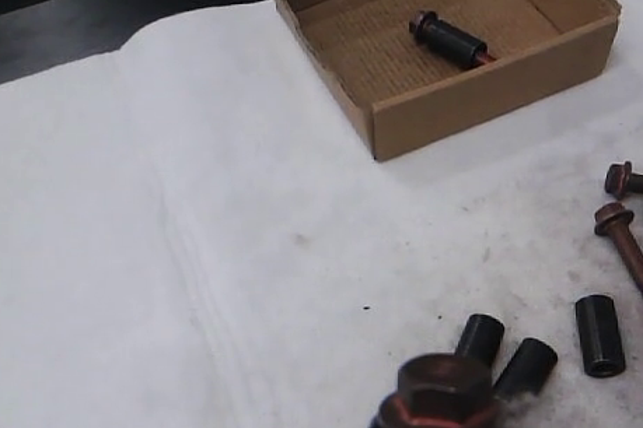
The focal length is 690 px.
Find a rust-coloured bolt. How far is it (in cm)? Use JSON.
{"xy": [612, 218], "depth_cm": 33.8}
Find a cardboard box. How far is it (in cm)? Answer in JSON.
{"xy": [547, 21], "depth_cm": 44.1}
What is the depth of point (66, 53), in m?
0.437
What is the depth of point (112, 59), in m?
0.431
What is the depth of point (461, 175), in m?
0.374
